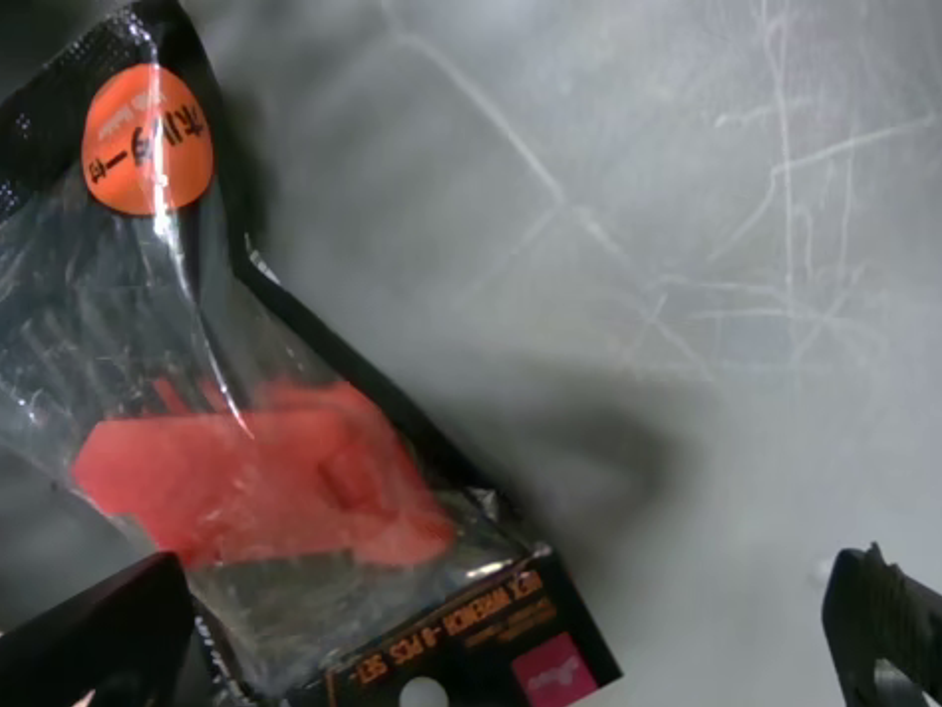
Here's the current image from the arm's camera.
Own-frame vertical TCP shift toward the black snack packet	up
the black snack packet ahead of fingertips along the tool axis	1.3 centimetres
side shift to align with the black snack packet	5.9 centimetres left
